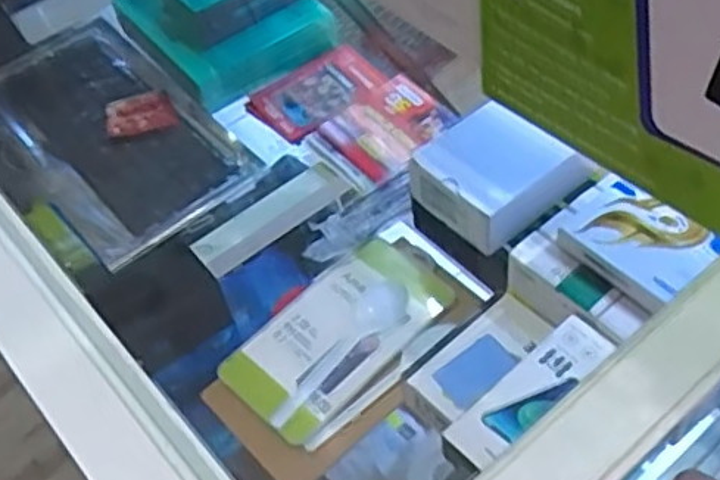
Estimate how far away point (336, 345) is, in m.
0.598
